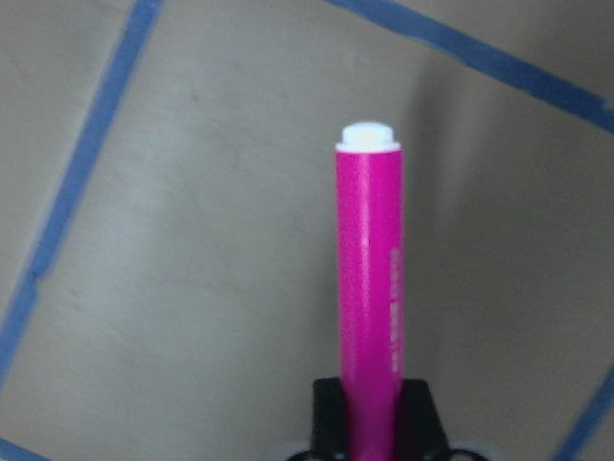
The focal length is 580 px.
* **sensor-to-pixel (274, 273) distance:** 24 centimetres
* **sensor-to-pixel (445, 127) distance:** 21 centimetres
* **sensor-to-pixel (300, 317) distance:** 24 centimetres
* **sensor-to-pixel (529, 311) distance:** 23 centimetres
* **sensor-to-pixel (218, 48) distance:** 21 centimetres
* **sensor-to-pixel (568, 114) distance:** 21 centimetres
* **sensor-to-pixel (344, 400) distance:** 15 centimetres
